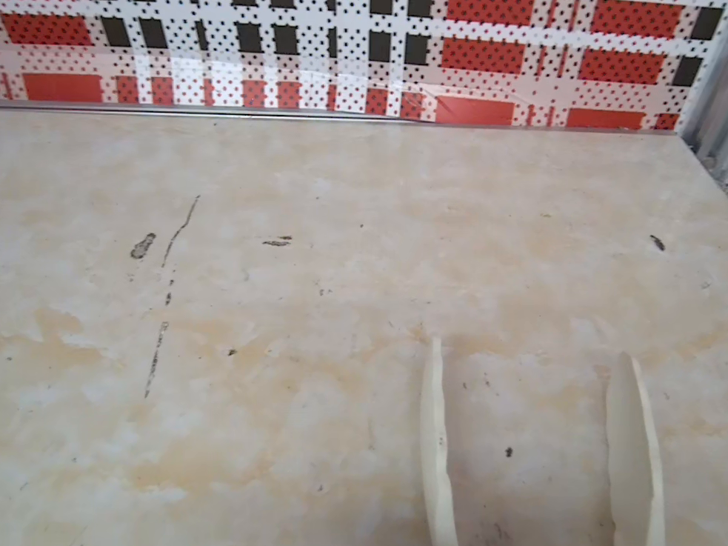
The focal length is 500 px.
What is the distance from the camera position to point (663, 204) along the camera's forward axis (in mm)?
326

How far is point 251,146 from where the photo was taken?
0.371 m

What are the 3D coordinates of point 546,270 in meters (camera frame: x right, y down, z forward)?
(0.105, -0.001, 0.279)

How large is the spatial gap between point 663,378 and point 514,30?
0.290 meters

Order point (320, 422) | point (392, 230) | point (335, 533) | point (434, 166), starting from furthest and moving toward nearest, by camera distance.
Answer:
point (434, 166), point (392, 230), point (320, 422), point (335, 533)

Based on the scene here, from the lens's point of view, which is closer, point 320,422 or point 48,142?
point 320,422

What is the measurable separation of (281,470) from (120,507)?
60mm

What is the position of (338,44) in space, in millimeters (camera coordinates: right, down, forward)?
(-19, -176, 431)

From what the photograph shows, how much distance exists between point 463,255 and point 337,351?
0.098 metres

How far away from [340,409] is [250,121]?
0.842 feet

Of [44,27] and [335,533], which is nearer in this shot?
[335,533]

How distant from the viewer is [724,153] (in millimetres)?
413

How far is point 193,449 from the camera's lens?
0.201 m

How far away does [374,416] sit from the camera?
0.695ft

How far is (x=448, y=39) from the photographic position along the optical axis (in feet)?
1.368

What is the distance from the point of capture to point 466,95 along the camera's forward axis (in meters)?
0.437

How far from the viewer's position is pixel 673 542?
17.3cm

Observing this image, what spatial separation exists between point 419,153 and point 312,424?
221 millimetres

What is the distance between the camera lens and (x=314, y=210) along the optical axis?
31.8 cm

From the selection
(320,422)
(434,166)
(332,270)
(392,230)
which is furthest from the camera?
(434,166)

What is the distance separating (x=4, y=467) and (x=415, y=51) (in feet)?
1.248

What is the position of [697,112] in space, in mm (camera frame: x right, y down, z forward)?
(282, -125, 418)

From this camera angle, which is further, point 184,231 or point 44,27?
point 44,27
